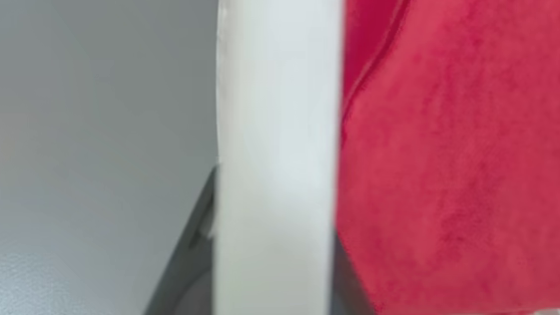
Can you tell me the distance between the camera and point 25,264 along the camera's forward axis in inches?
11.06

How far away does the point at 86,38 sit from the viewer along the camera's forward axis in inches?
10.46

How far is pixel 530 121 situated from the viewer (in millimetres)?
129

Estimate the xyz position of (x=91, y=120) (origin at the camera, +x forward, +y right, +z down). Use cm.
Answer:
(27.6, -10.9, -2.1)

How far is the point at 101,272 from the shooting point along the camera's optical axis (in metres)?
0.300

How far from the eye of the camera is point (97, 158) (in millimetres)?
282

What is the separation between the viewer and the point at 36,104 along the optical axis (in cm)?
26.5

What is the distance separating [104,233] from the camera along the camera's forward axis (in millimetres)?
294

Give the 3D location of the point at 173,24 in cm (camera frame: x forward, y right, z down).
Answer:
(27.6, -6.1, -7.6)

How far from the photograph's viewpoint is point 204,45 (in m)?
0.284

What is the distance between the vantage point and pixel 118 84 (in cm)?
27.6
